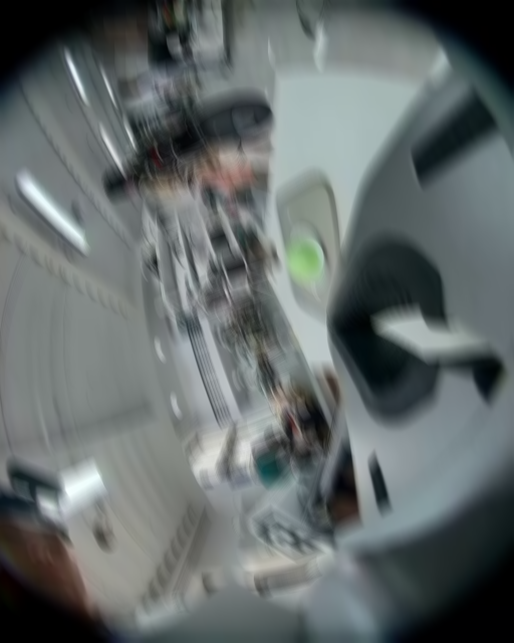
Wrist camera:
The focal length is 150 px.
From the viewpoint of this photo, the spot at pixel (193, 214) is 2.6 m away.
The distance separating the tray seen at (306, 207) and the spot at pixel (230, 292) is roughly 2.1 m.
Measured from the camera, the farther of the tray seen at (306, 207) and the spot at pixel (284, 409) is the spot at pixel (284, 409).
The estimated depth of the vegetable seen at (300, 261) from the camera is 0.3 m.
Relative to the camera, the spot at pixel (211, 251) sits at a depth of 2.1 m.
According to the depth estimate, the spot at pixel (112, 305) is 2.0 m from the camera.
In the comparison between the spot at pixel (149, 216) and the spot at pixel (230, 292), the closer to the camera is the spot at pixel (230, 292).
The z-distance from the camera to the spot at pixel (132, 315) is 2.4 m.
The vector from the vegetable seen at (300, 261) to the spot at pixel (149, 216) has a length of 5.9 m.
